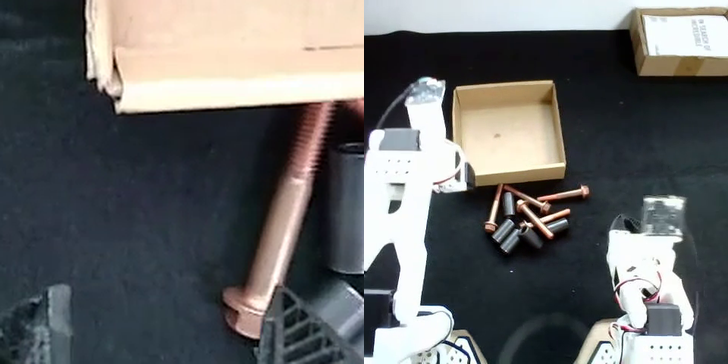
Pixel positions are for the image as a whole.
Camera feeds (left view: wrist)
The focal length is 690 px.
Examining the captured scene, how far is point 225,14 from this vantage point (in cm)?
17.5

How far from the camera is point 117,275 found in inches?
7.41

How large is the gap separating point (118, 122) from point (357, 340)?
90 mm

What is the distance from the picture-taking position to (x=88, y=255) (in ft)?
0.613

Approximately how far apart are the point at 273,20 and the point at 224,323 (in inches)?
3.22

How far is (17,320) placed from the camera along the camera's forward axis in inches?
4.68

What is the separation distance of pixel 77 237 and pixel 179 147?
0.037m

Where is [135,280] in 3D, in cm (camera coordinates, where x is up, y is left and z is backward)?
(-2.7, 1.3, -18.9)

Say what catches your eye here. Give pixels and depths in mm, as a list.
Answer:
- long bolt (283, 214): 185 mm

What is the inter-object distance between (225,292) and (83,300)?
39 mm

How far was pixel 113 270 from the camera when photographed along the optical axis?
0.616 feet

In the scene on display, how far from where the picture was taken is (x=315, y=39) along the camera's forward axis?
179mm

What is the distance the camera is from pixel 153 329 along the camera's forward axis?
19.2cm

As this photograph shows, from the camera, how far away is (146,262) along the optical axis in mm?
188

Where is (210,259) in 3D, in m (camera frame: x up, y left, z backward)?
(-0.021, -0.008, -0.190)
